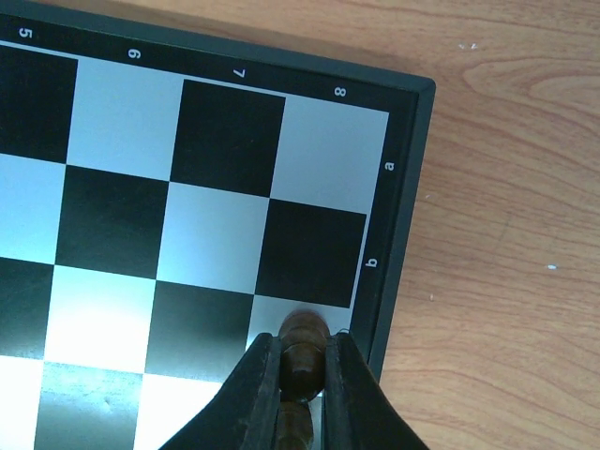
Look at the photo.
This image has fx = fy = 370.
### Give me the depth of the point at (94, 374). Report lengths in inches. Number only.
4.7

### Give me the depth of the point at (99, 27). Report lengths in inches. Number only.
4.3

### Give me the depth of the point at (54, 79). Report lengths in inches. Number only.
4.3

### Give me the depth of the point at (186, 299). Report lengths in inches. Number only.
4.6

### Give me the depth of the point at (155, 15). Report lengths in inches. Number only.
4.9

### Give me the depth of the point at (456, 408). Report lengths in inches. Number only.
5.7

